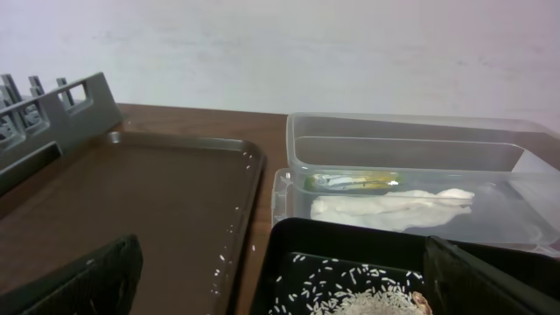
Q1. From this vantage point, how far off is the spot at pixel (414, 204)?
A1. 13.3 in

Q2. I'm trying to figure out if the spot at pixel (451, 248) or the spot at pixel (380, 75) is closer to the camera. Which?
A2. The spot at pixel (451, 248)

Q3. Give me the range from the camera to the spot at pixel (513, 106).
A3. 21.8 in

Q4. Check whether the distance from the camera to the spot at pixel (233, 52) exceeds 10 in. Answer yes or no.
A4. Yes

